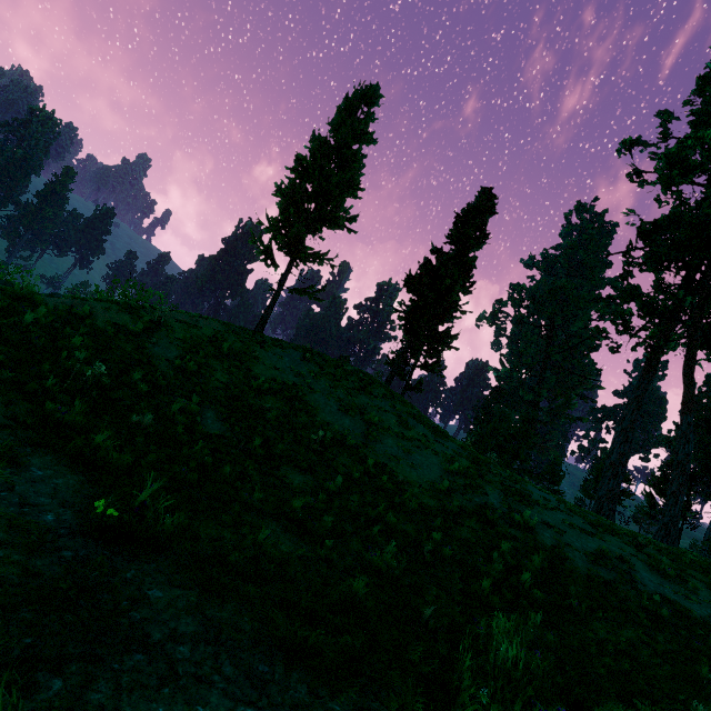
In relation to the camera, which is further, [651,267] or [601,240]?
[601,240]

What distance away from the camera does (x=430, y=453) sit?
14055 millimetres

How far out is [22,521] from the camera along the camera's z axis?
266 cm

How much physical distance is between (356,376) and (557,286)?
49.0 m

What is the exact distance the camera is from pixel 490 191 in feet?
83.7

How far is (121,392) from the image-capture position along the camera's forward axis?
765 cm

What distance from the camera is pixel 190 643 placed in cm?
214

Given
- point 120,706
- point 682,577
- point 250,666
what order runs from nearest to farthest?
point 120,706 → point 250,666 → point 682,577

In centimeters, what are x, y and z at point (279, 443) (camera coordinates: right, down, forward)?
(-226, 262, 1055)

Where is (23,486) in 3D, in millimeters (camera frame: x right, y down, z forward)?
(-2930, 1153, 3141)

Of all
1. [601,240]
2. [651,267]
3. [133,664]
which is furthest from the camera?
[601,240]

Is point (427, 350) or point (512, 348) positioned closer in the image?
point (427, 350)

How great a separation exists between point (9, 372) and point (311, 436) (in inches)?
277

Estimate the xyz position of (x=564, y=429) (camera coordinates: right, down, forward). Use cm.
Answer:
(4341, 1531, 7369)

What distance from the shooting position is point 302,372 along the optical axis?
1535 centimetres

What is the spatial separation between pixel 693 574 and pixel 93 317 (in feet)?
68.5

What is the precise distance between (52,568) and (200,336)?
1276 centimetres

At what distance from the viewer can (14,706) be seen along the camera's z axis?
145 centimetres

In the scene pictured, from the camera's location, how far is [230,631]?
240 cm

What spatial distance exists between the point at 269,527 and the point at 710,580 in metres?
14.7

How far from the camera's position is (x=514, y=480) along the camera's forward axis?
593 inches

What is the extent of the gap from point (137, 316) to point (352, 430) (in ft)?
29.9

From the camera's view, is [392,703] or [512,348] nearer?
[392,703]
